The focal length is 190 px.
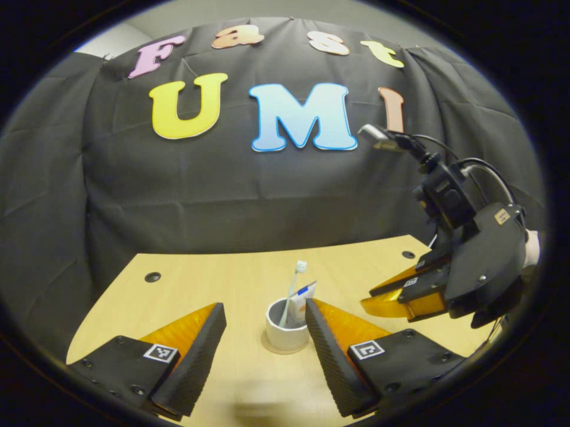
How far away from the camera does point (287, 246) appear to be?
0.818 meters

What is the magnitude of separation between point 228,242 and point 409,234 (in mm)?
1001

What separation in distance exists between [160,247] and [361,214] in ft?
3.105

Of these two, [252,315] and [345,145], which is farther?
[345,145]

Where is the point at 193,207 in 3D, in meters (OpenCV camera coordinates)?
(-0.367, -0.031, 0.699)

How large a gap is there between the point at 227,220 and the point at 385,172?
769 millimetres

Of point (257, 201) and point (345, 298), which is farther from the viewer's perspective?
point (257, 201)

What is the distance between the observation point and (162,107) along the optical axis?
552mm

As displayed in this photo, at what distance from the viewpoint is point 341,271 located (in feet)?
1.959

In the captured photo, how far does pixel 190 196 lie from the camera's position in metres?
0.685

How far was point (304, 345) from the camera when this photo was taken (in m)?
0.306

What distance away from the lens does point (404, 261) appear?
2.080 feet

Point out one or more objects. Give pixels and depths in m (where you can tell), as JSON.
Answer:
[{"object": "wooden desktop", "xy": [216, 284], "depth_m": 0.515}, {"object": "toothpaste tube", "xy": [304, 293]}, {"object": "thin round coaster", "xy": [271, 347], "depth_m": 0.307}]

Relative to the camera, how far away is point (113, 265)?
0.678 metres

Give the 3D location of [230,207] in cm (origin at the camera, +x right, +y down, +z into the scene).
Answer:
(-21.6, -2.9, 72.8)

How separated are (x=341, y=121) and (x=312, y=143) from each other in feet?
0.623

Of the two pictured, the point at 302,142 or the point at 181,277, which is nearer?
the point at 181,277

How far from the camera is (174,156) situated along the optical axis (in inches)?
24.75
